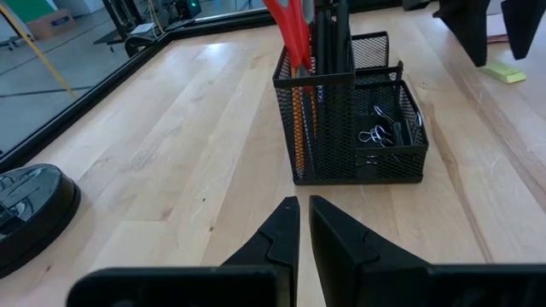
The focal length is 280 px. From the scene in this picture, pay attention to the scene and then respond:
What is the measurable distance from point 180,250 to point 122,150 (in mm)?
190

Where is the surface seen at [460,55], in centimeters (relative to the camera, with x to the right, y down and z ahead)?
(24.3, -13.3, 35.9)

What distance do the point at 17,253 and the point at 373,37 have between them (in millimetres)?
421

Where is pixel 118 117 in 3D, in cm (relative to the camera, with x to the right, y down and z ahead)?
(-23.8, -6.0, 41.5)

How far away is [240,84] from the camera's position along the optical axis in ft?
1.369

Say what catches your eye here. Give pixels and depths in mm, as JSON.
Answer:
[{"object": "scissors", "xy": [290, 34], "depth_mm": 223}]

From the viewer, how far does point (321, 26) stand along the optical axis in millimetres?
230

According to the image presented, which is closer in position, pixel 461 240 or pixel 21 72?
pixel 461 240

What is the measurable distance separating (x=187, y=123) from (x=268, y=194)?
0.178 meters

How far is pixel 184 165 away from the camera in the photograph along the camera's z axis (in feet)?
0.962

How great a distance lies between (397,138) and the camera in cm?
23.5

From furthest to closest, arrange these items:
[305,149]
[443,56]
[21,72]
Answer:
[21,72]
[443,56]
[305,149]

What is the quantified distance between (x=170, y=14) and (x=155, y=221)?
13.852 feet

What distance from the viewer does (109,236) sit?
0.781ft

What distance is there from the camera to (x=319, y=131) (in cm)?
20.7

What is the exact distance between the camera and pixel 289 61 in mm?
233

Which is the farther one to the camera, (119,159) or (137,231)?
(119,159)

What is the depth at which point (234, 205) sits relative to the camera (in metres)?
0.238
